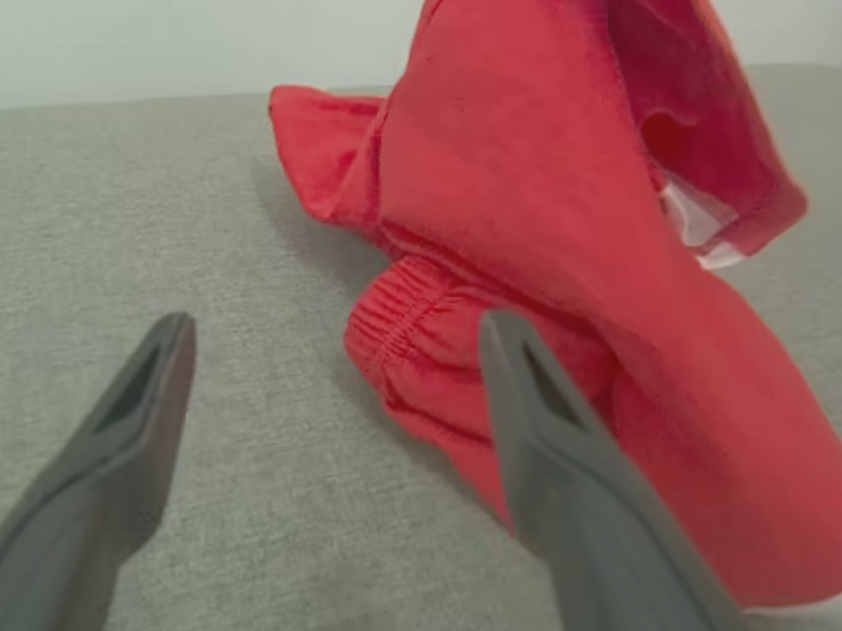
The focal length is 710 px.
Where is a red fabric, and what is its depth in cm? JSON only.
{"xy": [570, 98], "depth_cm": 17.7}
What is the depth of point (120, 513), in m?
0.080
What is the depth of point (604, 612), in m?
0.068
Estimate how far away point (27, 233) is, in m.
0.261
